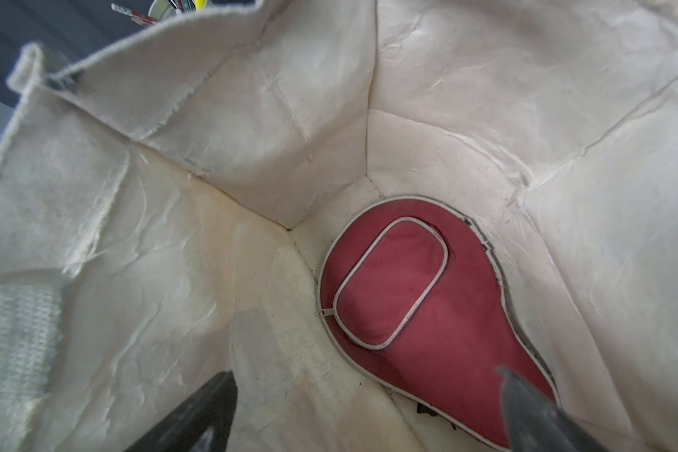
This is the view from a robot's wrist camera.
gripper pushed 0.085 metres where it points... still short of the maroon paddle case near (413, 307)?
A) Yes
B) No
A
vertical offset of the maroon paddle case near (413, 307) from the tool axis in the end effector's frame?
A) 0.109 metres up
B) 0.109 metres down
B
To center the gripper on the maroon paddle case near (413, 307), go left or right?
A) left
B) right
B
